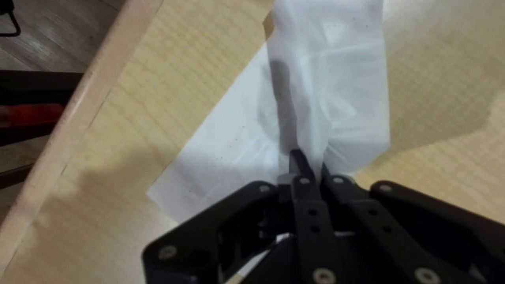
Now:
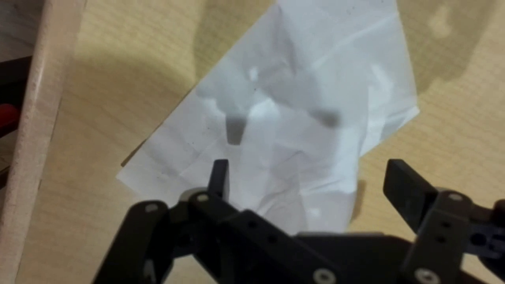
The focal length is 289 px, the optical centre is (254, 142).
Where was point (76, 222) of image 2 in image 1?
[85, 217]
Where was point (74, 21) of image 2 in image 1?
[143, 23]
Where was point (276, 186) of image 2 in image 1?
hidden
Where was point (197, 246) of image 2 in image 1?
on the gripper
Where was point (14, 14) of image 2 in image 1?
[86, 42]
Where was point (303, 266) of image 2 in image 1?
on the gripper
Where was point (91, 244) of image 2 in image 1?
[92, 246]
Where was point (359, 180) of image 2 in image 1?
hidden
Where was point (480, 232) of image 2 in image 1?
on the gripper
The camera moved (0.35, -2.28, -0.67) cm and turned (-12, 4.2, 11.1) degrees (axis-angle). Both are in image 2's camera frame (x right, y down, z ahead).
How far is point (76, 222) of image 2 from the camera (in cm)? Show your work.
Match in image 1: (85, 217)
Lens distortion: small
With the camera's turn undone = (85, 217) rotated by (12, -4.2, -11.1) degrees = (76, 190)
Disparity in y = 190 - 222 = -32 px
Pixels from centre = 190 - 142 = 48 px
Depth = (focal length * move down - pixels from centre * move ahead) / disparity = (289 * (-2.28) - 48 * (-0.67)) / (-32) = (-658.92 - (-32.16)) / (-32) = -626.76 / (-32) = 19.6 cm
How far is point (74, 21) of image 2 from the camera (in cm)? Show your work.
Match in image 1: (143, 23)
Lens distortion: small
With the camera's turn undone = (143, 23) rotated by (12, -4.2, -11.1) degrees = (73, -31)
Disparity in y = -31 - 21 = -52 px
Pixels from centre = -31 - 142 = -173 px
Depth = (focal length * move down - pixels from centre * move ahead) / disparity = (289 * (-2.28) - (-173) * (-0.67)) / (-52) = (-658.92 - 115.91) / (-52) = -774.83 / (-52) = 14.9 cm
